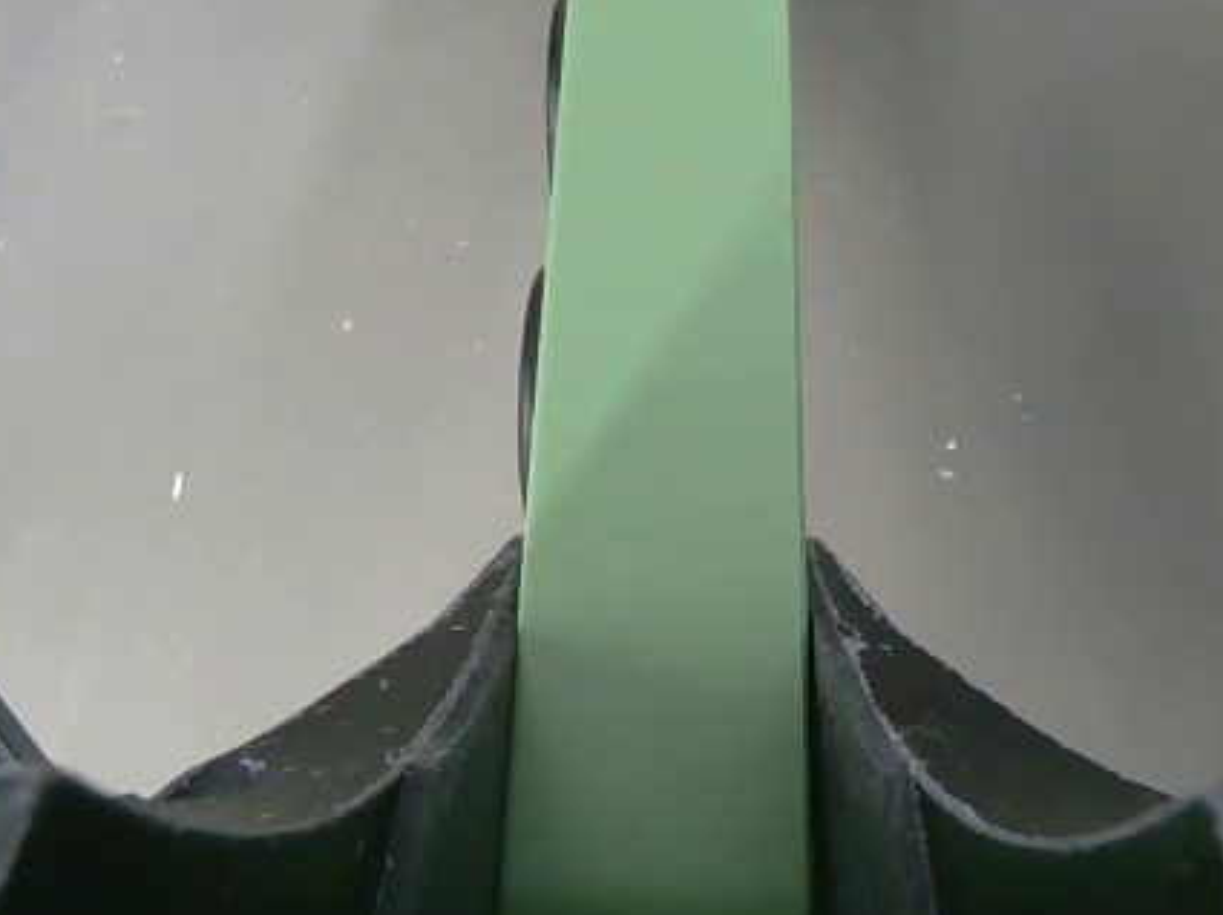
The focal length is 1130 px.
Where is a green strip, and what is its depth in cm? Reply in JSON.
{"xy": [657, 778], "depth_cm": 10.3}
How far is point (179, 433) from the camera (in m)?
0.343
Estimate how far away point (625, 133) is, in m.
0.128
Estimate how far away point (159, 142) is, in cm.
35.4
